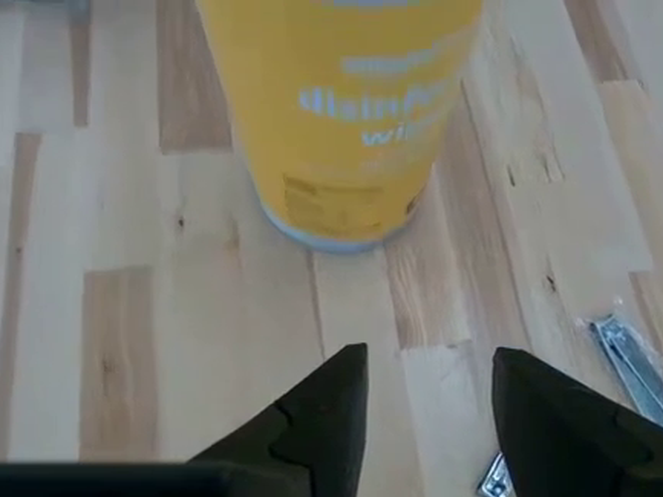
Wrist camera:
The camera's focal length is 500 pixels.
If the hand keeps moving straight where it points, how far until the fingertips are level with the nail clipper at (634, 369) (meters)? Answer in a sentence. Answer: Along the gripper's pointing direction, the nail clipper at (634, 369) lies ahead of the fingertips by 0.163 m.
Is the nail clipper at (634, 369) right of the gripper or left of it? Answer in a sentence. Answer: The side of the gripper that the nail clipper at (634, 369) is on is the right.
